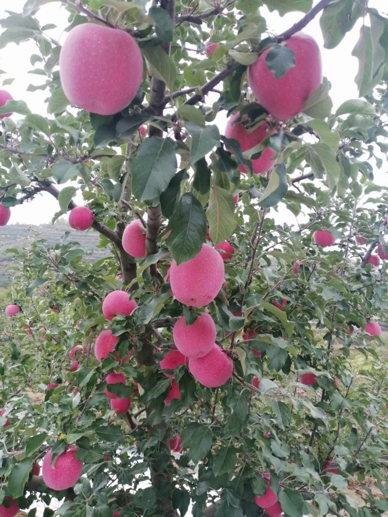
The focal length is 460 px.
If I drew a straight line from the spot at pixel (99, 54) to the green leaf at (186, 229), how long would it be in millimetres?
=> 198mm.
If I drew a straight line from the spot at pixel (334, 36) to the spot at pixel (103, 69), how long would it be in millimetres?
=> 261mm.
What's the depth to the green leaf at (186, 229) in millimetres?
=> 512mm.
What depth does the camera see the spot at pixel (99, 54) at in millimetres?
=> 452mm.
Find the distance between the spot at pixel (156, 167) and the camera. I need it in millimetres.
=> 458mm.
